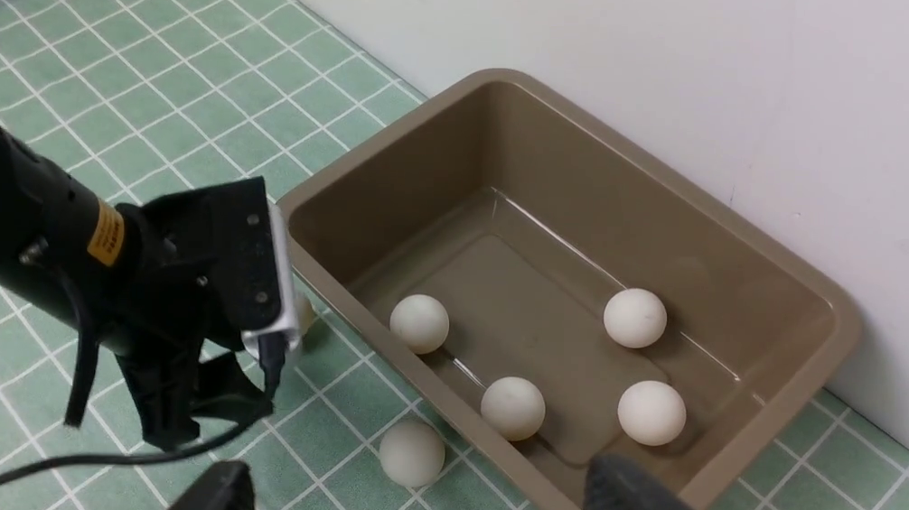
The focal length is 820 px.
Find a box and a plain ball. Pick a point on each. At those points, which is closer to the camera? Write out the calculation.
Box: at (498, 208), depth ~ 62.8 cm
Plain ball: at (651, 407), depth ~ 49.9 cm
Comparison: 49.9 < 62.8
Answer: plain ball
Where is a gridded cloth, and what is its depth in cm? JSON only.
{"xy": [161, 71], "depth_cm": 71.5}
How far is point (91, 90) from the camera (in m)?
0.70
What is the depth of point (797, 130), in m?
0.45
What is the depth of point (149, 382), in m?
0.40
